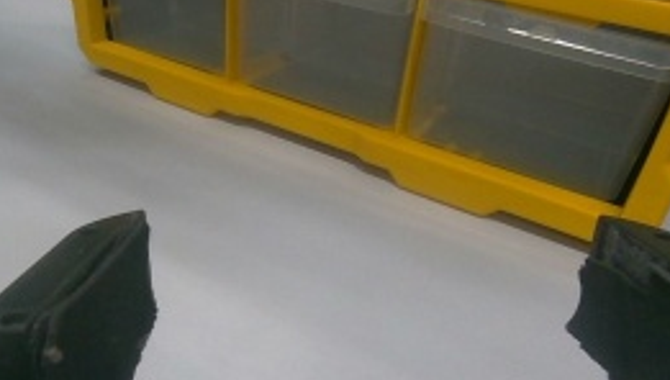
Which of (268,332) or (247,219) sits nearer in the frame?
(268,332)

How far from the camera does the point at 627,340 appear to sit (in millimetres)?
87

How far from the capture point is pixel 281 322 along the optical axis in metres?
0.221

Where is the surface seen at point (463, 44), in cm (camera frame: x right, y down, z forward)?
(6.2, -7.1, 27.9)

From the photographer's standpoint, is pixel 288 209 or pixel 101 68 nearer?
pixel 288 209

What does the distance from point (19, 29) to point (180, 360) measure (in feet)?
1.356

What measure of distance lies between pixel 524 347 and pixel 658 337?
152mm

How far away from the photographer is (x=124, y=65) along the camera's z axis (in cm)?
39.2

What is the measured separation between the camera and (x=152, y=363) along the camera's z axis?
0.196 meters

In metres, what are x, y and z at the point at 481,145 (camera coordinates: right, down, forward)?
(0.076, -0.023, 0.298)

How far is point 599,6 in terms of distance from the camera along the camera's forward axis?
0.790ft

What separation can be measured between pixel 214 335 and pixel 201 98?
0.199m

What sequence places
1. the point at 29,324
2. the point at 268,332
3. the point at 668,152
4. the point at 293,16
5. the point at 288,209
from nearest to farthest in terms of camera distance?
1. the point at 29,324
2. the point at 268,332
3. the point at 668,152
4. the point at 288,209
5. the point at 293,16

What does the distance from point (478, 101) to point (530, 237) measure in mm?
75

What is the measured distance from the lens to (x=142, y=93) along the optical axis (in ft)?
1.294

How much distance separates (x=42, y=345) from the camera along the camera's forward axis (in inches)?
2.43

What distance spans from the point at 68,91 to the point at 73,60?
0.063 metres

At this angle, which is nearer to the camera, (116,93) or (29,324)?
(29,324)

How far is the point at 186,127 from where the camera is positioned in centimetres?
35.8

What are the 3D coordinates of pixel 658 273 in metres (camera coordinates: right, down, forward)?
(0.047, 0.012, 0.082)

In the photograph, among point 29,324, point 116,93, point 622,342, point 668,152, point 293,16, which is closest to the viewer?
point 29,324

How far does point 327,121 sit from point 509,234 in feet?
0.395

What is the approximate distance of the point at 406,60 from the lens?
0.969 feet
